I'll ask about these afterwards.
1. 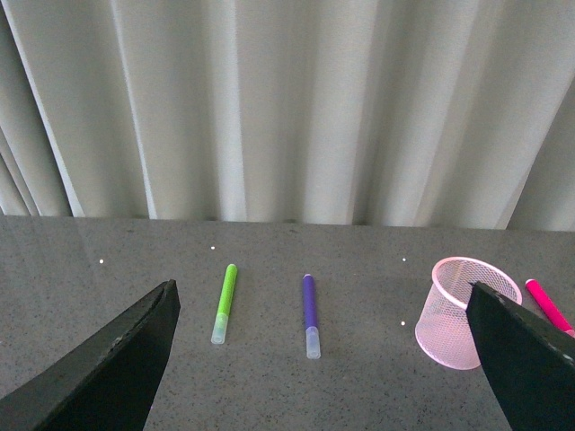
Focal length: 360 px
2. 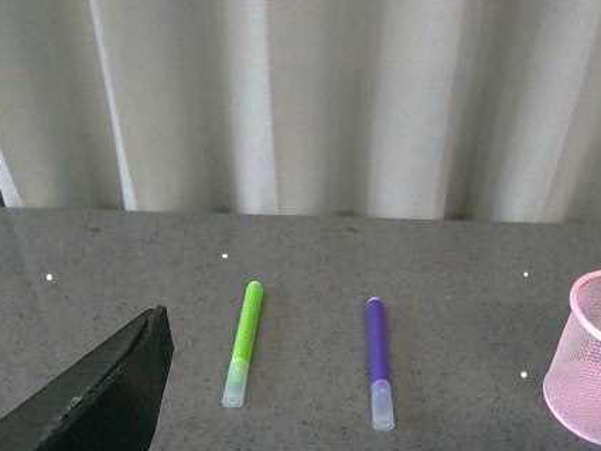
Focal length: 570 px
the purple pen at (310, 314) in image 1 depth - 45.6 centimetres
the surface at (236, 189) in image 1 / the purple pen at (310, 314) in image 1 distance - 26.2 centimetres
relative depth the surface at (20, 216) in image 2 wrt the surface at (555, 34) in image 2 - 13.6 centimetres
